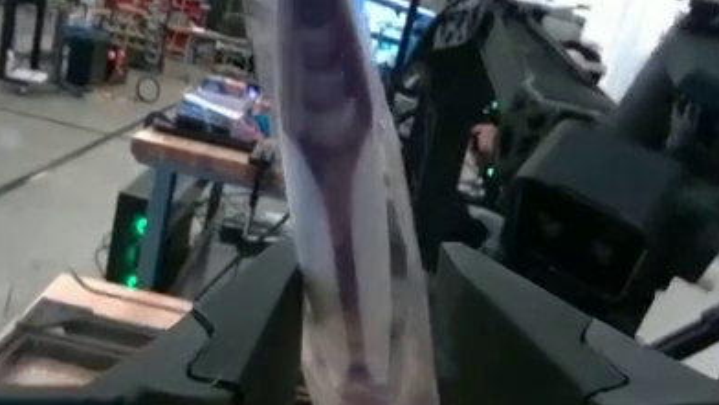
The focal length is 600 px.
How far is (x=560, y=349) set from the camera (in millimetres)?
69

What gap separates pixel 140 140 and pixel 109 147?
309.9 centimetres

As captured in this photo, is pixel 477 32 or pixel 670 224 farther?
pixel 477 32

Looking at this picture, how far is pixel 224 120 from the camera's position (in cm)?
181.1

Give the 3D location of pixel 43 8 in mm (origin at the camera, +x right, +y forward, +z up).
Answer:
(-2922, 5174, 1794)

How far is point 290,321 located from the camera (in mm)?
92

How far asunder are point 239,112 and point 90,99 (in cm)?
417.9

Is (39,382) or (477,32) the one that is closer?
(477,32)

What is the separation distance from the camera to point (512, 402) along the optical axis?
77 millimetres

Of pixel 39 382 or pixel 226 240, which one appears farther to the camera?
pixel 226 240

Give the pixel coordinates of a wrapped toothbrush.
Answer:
(340, 220)

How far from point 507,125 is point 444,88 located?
207 mm

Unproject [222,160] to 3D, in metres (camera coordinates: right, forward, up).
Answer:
(-0.377, 1.607, 0.117)

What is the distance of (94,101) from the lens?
17.586 ft

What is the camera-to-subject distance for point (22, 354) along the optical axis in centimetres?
57.5

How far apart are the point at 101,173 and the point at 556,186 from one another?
13.258ft

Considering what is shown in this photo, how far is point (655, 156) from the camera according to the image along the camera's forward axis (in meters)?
0.23

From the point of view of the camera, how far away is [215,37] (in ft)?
18.15
